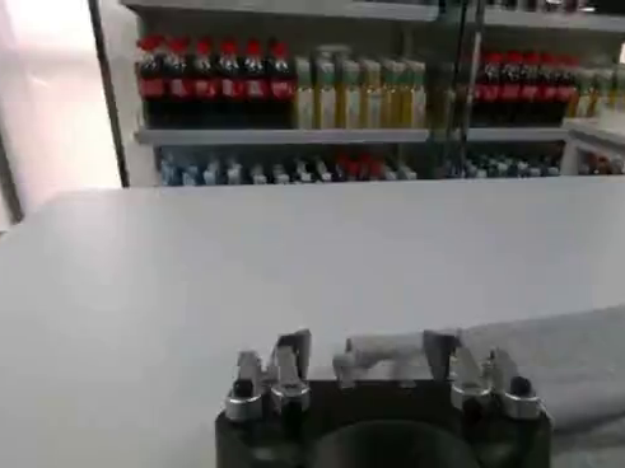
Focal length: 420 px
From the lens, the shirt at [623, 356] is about 0.26 metres away.
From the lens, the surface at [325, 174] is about 1.38 metres away.
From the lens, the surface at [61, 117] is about 1.77 metres away.
